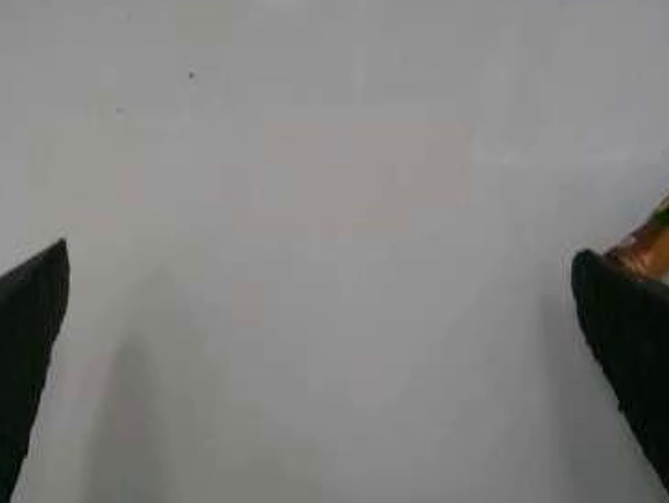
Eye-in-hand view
Along the camera's viewing axis, the surface at <590, 352> is 0.115 meters out.
Measured point to point, the surface at <481, 413> and the surface at <590, 352> are 0.023 meters apart.
The distance between the lens and the surface at <142, 163> is 0.157 meters.
In terms of distance to the camera, between the surface at <481, 413> and the surface at <386, 247> the larger belongs to the surface at <386, 247>.
From where the picture was taken, the surface at <222, 341> is about 0.122 meters away.
The depth of the surface at <229, 317> is 0.125 meters.
A straight line from the surface at <612, 380> to the surface at <142, 163> would be 0.115 meters long.
